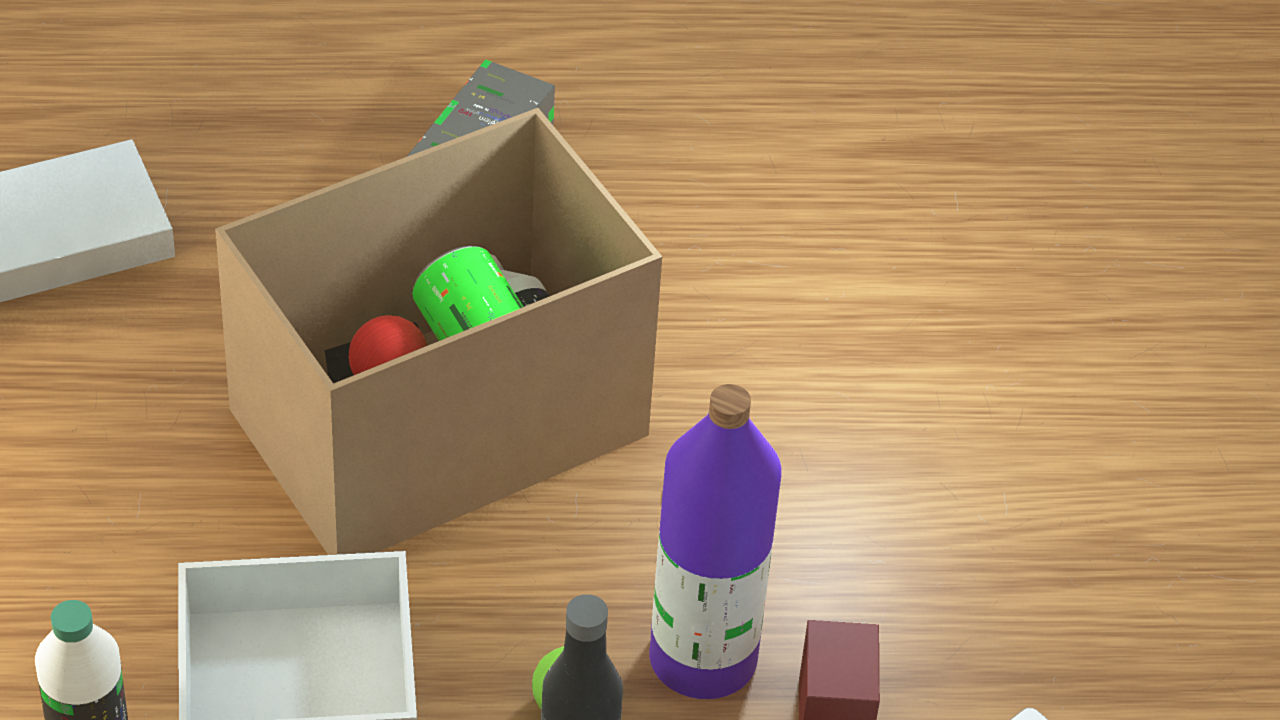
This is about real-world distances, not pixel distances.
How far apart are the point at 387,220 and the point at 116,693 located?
0.483 m

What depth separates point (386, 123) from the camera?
2.840 meters

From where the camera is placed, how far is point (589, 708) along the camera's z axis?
7.267 feet

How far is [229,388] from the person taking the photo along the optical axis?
8.419 feet

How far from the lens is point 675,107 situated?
2874 mm

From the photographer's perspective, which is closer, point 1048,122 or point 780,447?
point 780,447

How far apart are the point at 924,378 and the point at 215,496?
627 mm

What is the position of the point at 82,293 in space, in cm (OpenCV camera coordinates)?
(-49.4, -5.9, 267.4)

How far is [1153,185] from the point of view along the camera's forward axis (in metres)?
2.833

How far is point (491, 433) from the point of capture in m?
2.467

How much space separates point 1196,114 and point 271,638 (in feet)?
3.491

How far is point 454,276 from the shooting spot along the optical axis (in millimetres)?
2475

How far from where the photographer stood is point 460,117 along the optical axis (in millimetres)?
2747

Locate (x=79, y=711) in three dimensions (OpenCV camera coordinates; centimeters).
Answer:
(-42.0, 26.3, 226.0)

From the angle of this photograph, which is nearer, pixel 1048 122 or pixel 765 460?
pixel 765 460

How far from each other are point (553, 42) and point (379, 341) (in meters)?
0.560

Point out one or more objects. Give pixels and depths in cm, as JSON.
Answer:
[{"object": "bottle", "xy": [79, 668], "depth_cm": 223.6}]

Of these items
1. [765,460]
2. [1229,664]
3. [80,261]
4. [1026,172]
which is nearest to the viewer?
[765,460]
